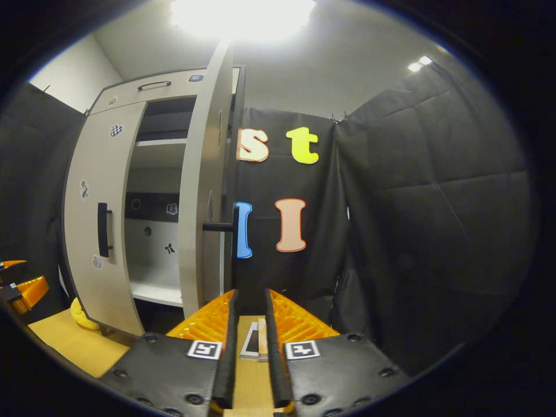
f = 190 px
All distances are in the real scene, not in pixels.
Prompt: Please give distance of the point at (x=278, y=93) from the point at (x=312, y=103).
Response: 17.7 cm

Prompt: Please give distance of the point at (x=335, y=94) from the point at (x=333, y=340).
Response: 112.8 cm

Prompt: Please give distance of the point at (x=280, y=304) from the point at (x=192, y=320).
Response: 5.4 cm

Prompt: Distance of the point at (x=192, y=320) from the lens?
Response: 7.4 cm

